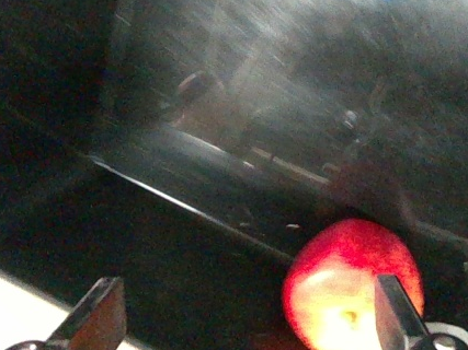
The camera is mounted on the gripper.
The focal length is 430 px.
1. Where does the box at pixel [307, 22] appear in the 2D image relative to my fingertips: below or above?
In the 2D image, the box at pixel [307, 22] is above the fingertips.
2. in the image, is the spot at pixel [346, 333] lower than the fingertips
Yes.
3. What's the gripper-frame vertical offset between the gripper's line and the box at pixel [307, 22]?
To line the gripper up with the box at pixel [307, 22] in its own frame, it must move 0.112 metres up.
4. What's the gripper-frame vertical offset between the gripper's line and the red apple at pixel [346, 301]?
To line the gripper up with the red apple at pixel [346, 301] in its own frame, it must move 0.041 metres down.
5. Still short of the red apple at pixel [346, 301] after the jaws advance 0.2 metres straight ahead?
No.
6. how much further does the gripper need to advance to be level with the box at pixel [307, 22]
To be level with the box at pixel [307, 22], the gripper must still advance 0.080 metres.
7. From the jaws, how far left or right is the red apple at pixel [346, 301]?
Centering the tool tip on the red apple at pixel [346, 301] calls for a sideways translation of 0.048 metres right.
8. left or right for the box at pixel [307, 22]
To center on the box at pixel [307, 22], the arm must translate right.
